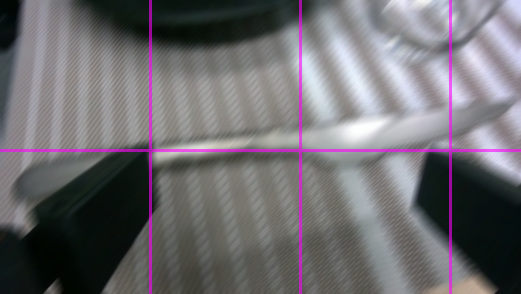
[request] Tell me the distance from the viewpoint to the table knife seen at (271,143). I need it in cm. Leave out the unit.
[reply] 12.1
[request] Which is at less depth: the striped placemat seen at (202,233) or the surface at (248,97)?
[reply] striped placemat seen at (202,233)
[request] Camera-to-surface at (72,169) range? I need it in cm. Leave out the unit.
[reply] 11.6
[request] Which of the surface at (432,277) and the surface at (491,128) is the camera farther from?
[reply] surface at (491,128)
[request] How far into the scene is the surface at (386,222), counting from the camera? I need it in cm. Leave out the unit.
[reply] 11.1
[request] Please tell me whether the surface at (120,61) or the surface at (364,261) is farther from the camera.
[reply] surface at (120,61)
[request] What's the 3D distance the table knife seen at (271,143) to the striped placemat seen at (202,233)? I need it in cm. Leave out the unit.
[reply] 4.8
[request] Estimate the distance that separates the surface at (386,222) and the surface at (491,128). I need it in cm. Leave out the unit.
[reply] 7.3
